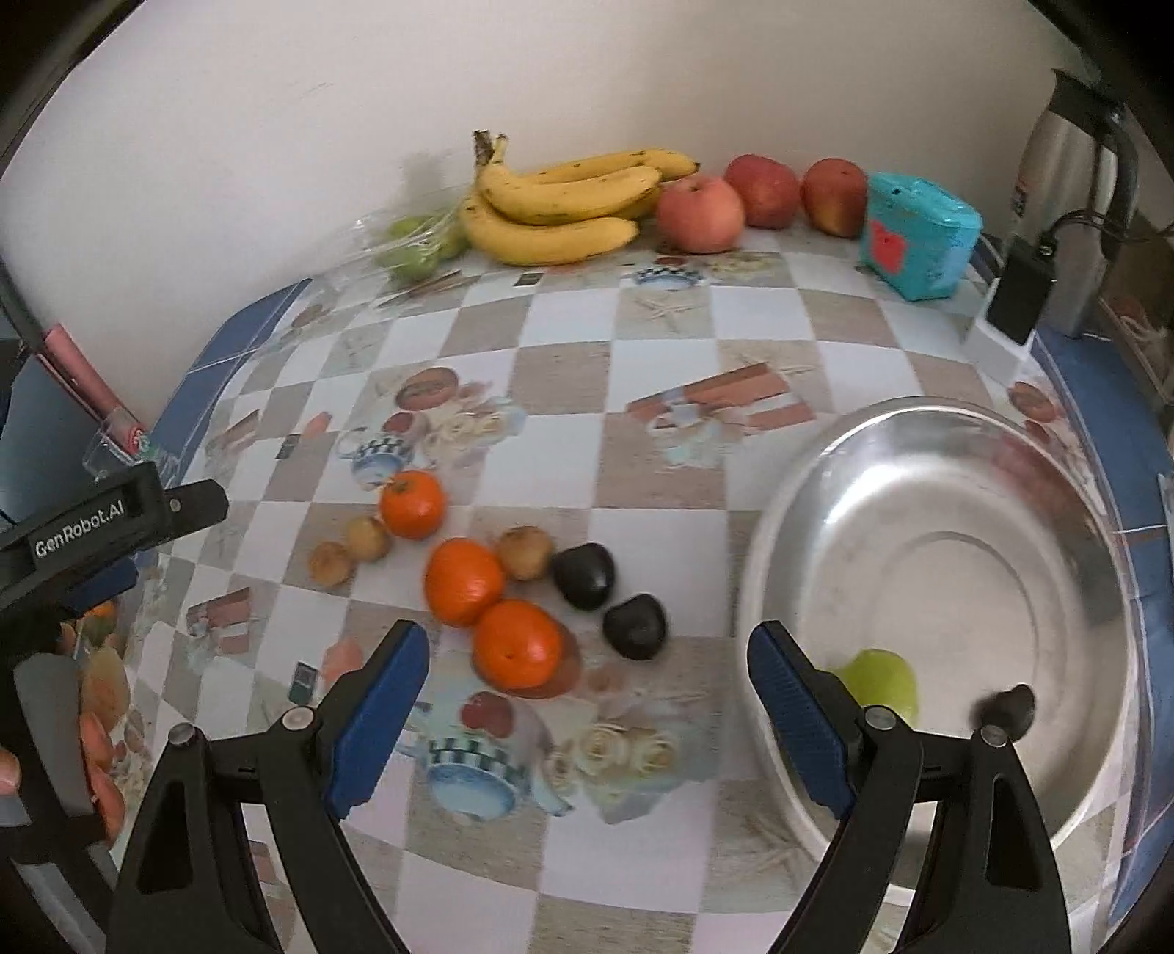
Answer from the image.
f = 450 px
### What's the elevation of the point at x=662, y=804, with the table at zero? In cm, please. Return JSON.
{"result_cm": 0.0}

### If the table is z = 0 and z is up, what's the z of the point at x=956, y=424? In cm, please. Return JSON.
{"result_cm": 2.7}

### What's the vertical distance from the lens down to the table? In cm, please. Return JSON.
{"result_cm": 19.1}

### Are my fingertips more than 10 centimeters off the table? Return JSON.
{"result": false}

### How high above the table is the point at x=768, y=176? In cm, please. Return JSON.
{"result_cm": 5.1}

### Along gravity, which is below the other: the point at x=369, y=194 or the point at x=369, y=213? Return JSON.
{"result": "point at x=369, y=213"}

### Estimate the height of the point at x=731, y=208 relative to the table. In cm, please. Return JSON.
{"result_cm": 4.2}

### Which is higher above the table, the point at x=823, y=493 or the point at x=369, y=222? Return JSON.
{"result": "point at x=369, y=222"}

